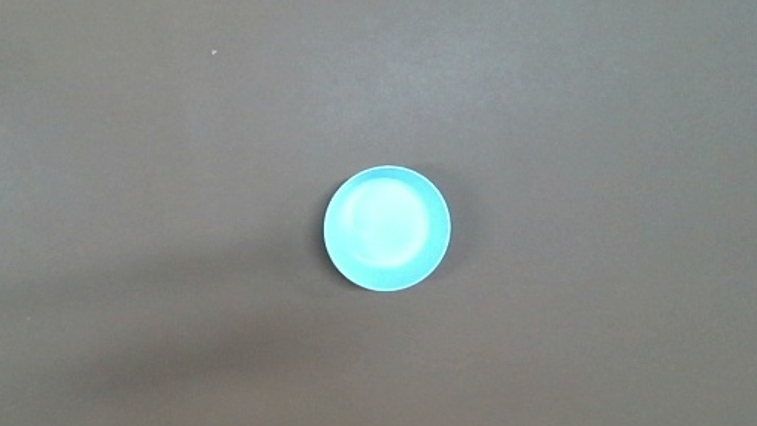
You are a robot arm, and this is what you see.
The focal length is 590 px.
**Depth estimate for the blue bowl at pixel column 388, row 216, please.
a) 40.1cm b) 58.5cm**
b) 58.5cm

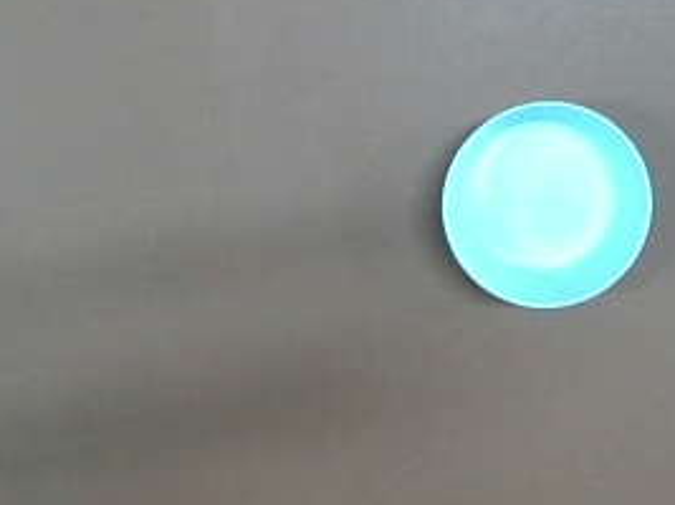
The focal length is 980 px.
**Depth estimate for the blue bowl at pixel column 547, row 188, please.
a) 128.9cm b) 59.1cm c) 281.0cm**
b) 59.1cm

